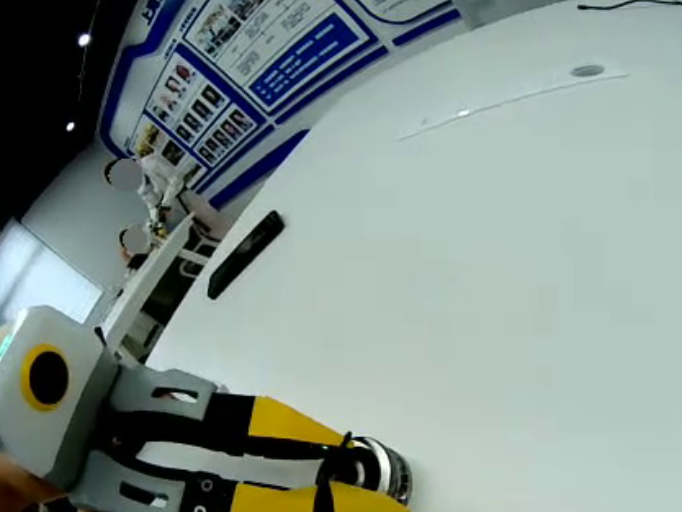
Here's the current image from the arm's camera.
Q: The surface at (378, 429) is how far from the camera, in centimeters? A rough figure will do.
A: 16 cm.
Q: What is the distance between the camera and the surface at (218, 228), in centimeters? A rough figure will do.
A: 215 cm.
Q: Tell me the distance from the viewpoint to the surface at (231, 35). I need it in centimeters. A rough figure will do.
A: 202 cm.
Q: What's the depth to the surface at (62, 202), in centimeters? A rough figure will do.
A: 310 cm.
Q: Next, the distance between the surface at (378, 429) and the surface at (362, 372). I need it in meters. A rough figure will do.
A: 0.04 m.
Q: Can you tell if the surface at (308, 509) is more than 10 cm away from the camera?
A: No.
